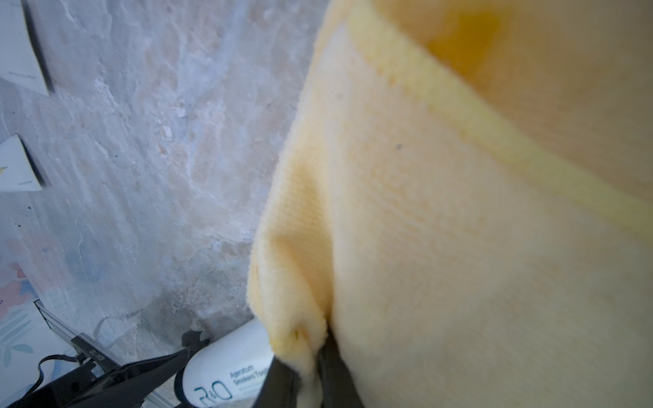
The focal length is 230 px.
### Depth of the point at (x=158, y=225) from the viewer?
156 millimetres

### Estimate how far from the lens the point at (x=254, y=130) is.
96 millimetres

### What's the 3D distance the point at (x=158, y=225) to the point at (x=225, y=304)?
67 millimetres

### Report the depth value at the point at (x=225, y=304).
153 millimetres

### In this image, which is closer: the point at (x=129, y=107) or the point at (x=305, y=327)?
The point at (x=305, y=327)

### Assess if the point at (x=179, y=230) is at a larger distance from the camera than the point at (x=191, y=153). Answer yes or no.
Yes

